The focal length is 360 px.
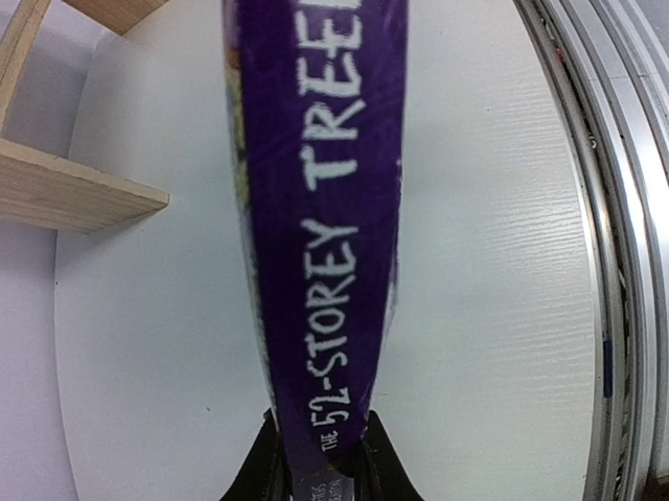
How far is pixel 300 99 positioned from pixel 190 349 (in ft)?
1.11

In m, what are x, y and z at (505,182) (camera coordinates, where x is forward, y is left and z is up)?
(0.232, -0.130, 0.045)

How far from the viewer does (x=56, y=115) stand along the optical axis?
0.51m

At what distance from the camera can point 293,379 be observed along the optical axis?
6.1 centimetres

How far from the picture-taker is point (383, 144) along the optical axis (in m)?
0.04

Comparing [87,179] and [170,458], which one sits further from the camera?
[170,458]

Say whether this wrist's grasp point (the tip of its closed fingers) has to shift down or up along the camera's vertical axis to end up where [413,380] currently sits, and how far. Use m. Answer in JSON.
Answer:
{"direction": "down", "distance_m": 0.045}

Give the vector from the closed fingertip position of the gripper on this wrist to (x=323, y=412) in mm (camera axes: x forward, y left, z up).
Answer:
(-28, 0, 19)

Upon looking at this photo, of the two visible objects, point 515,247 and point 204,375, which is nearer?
point 515,247

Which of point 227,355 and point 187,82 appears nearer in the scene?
point 227,355

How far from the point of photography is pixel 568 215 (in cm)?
21.0

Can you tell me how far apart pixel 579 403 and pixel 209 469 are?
1.113 ft

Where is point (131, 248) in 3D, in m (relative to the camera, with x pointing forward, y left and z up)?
(0.389, 0.235, -0.005)

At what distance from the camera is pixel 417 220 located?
25.6 centimetres

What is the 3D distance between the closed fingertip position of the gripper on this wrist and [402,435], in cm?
17.9

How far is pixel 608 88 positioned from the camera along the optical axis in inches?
7.54

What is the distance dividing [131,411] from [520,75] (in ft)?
1.76

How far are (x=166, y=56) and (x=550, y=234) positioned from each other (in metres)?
0.51

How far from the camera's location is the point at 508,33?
240 millimetres

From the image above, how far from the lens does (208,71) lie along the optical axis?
1.236ft

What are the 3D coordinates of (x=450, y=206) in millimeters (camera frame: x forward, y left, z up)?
(247, -90, 28)

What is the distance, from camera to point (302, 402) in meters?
0.06

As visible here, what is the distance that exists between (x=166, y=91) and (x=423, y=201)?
363mm

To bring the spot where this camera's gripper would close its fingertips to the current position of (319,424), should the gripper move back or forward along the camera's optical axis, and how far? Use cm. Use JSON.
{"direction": "back", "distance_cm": 2.6}

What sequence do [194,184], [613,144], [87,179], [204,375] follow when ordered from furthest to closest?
[194,184], [204,375], [87,179], [613,144]

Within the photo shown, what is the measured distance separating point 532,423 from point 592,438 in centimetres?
5.1

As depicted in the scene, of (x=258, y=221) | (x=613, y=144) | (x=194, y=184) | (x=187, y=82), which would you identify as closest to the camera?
(x=258, y=221)
